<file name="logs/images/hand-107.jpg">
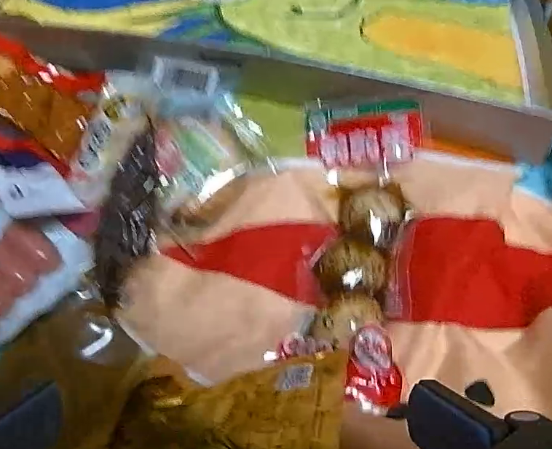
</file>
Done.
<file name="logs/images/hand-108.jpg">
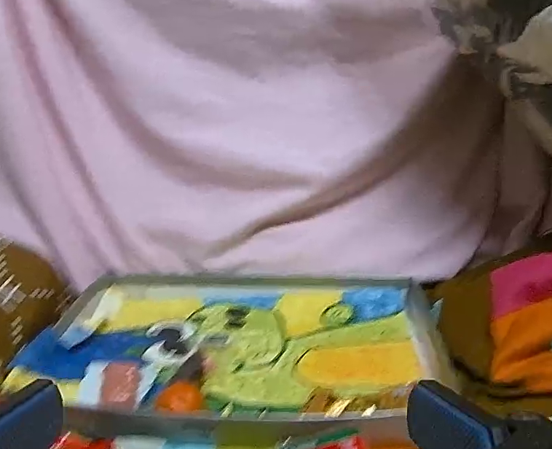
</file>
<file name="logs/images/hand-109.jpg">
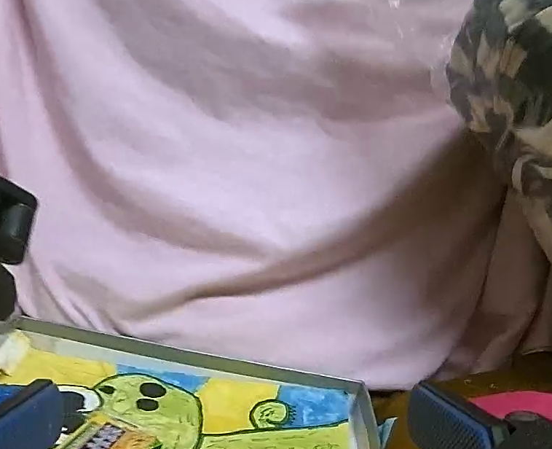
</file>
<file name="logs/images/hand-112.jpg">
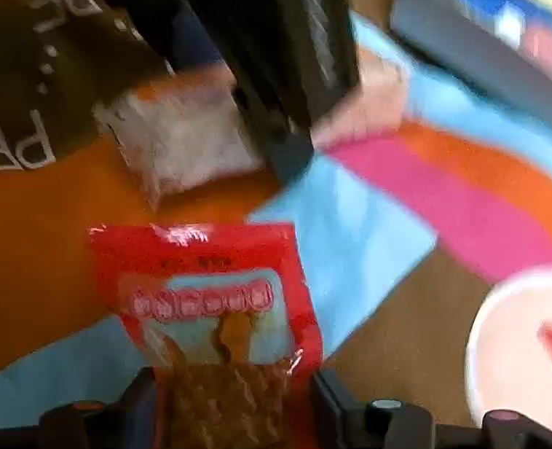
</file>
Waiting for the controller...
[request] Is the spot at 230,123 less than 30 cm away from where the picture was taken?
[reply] yes
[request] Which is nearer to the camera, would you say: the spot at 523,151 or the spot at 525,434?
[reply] the spot at 525,434
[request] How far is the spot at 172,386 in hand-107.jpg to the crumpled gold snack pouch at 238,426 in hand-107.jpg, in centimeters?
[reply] about 4.3 cm
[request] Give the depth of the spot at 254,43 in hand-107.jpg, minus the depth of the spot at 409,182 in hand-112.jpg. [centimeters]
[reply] 11.3 cm
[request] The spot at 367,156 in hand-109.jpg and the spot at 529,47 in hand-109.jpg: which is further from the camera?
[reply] the spot at 367,156 in hand-109.jpg
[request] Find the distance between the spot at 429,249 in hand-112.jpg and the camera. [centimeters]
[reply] about 21.3 cm
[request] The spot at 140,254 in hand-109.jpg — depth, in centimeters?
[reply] about 50.8 cm
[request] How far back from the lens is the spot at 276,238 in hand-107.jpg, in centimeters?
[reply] about 25.7 cm
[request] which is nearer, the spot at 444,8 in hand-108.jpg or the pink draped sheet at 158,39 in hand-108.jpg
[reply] the spot at 444,8 in hand-108.jpg
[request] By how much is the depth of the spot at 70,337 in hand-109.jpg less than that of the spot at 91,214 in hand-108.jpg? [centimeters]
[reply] 10.7 cm
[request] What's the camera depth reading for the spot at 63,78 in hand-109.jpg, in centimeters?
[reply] about 51.6 cm
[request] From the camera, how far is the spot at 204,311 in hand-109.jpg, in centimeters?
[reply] about 50.5 cm
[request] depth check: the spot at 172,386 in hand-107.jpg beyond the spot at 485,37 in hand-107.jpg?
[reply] no
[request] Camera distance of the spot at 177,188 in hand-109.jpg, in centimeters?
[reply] about 51.5 cm
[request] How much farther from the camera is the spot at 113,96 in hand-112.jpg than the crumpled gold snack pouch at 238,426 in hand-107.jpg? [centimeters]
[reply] 4.3 cm
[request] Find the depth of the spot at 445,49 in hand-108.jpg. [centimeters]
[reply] about 61.8 cm
